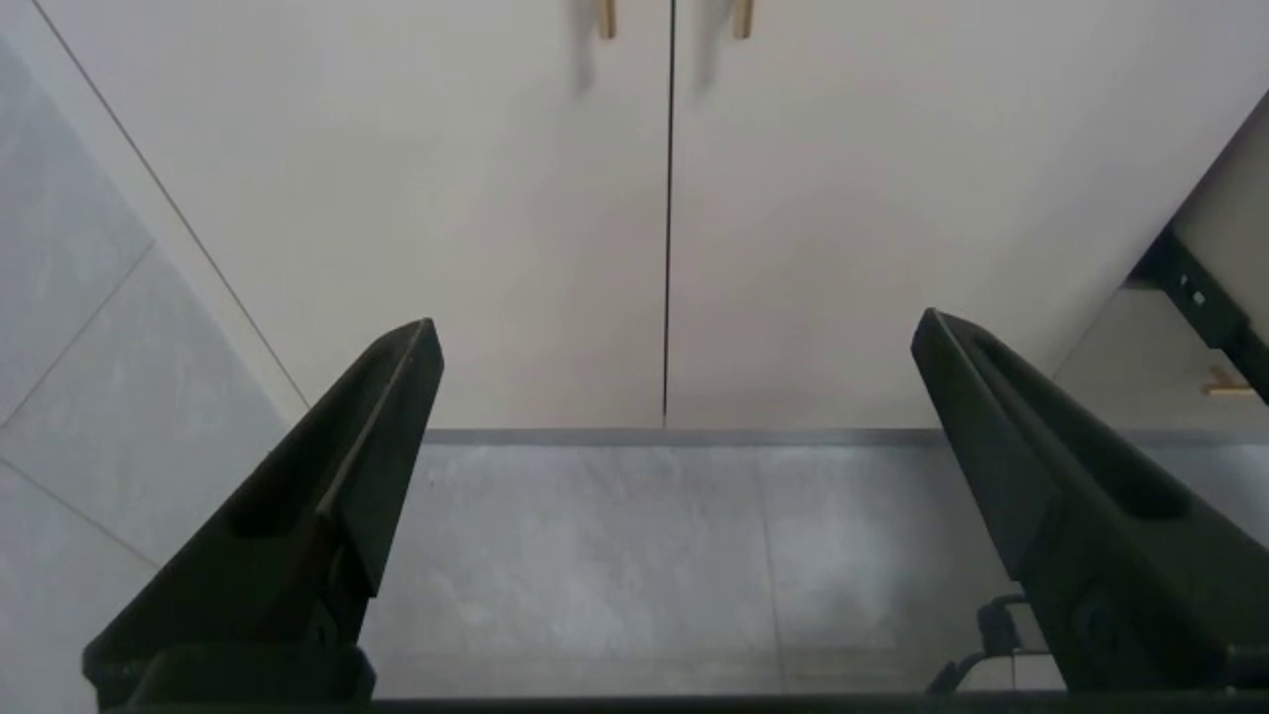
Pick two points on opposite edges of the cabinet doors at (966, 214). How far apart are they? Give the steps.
Real span ~ 39.1 cm
Endpoints: (673, 214), (1172, 214)
Span in the image = 1172 - 673 = 499 px
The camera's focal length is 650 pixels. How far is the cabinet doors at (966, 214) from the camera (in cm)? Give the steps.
Distance = focal length * real span / span in the image = 650 * 39.1 / 499 = 50.9 cm
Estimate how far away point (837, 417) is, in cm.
69.1
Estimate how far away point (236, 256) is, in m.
0.512
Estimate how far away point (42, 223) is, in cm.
42.3
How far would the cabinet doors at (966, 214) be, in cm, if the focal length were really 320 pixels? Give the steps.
Distance = focal length * real span / span in the image = 320 * 39.1 / 499 = 25.1 cm
